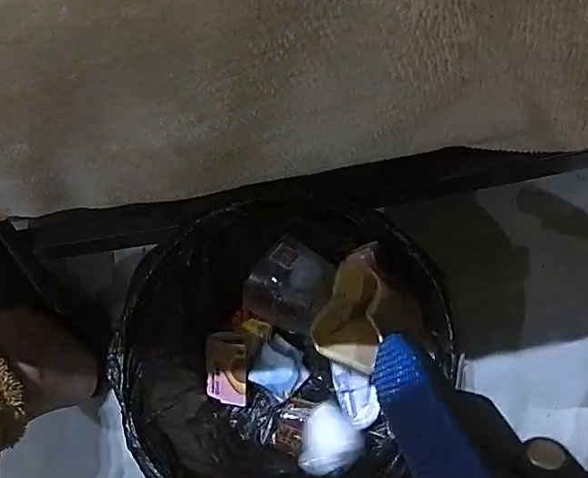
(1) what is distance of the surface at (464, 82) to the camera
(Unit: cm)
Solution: 14.9 centimetres
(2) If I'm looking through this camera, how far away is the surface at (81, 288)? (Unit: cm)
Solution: 57.3 centimetres
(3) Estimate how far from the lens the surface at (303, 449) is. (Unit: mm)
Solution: 466 millimetres
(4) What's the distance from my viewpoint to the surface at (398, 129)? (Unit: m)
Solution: 0.178 metres
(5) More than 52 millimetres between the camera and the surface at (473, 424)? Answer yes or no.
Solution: yes
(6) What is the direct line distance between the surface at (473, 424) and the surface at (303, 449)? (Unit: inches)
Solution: 15.9 inches
